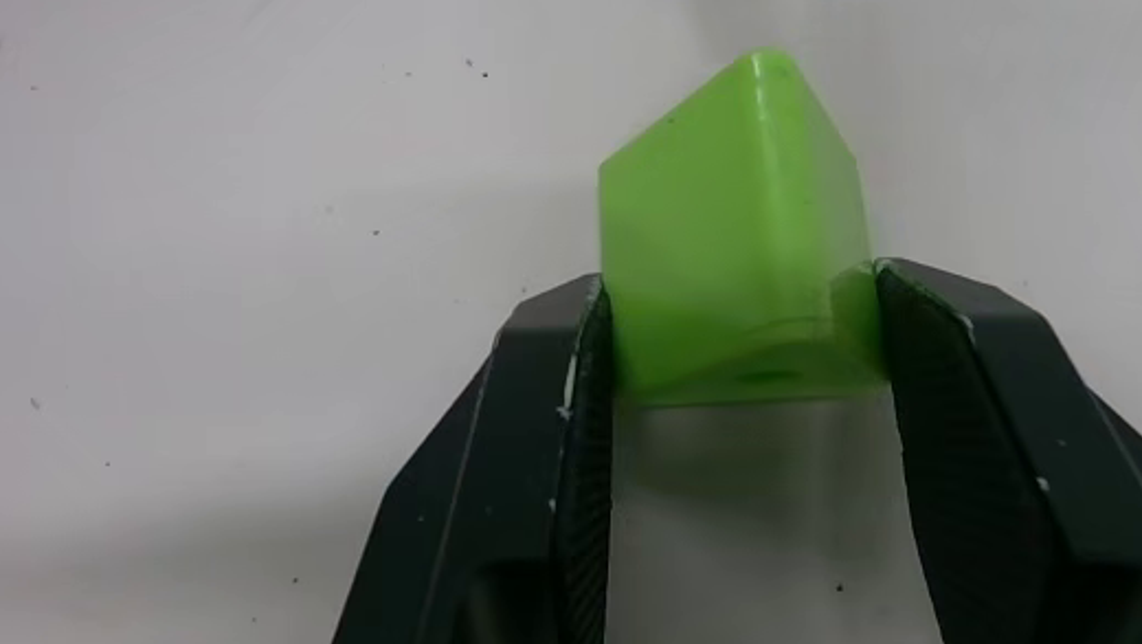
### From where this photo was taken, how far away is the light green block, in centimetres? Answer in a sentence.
The light green block is at a depth of 8.1 cm.

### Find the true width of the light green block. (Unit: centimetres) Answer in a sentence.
The width of the light green block is 2.9 cm.

